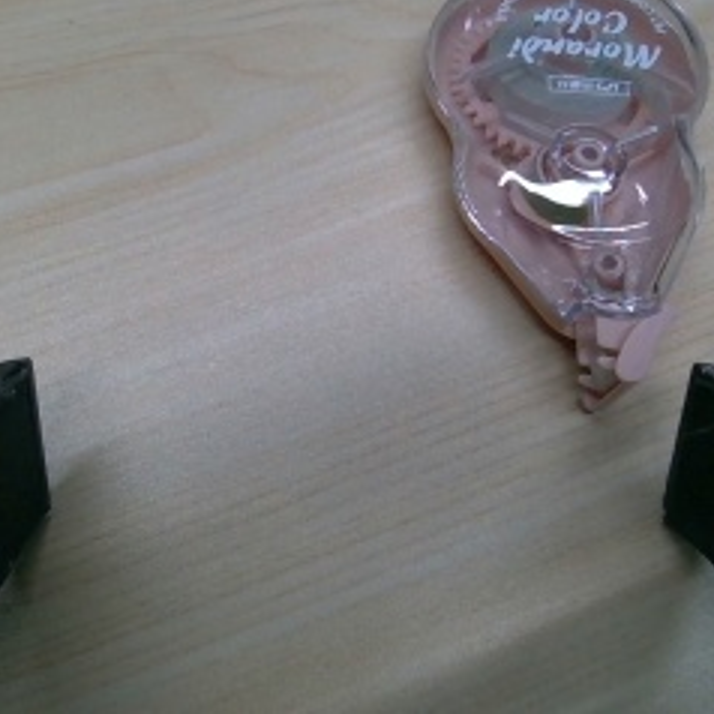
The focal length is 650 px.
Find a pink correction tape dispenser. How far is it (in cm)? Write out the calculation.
Location: (568, 76)
Endpoints: (460, 202), (700, 202)
Apparent size = 700 - 460 = 240 px
Real size ~ 4.2 cm
Distance from the camera = focal length * real size / apparent size = 650 * 4.2 / 240 = 11.4 cm
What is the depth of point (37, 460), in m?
0.09
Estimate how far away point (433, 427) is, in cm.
10.5
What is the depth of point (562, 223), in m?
0.11
